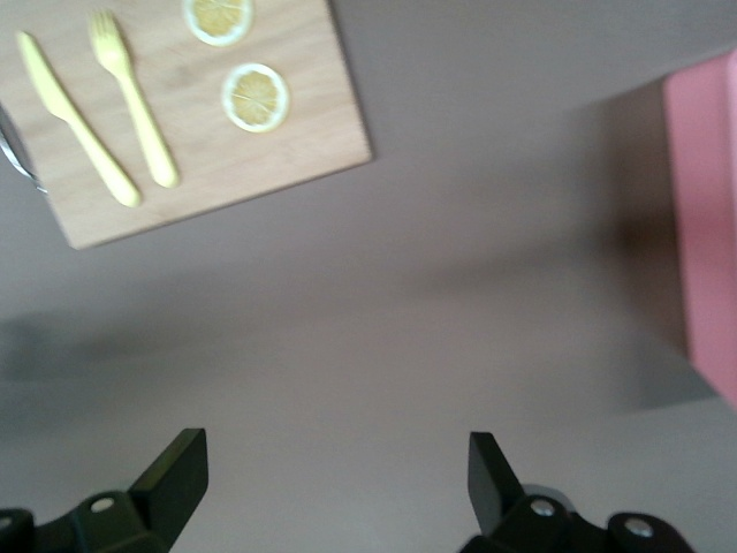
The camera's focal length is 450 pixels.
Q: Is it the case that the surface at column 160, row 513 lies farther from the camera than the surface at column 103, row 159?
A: No
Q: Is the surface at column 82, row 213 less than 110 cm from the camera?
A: Yes
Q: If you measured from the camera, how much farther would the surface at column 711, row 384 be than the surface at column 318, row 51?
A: 8.0 cm
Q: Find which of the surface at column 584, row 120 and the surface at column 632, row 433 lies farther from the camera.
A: The surface at column 632, row 433
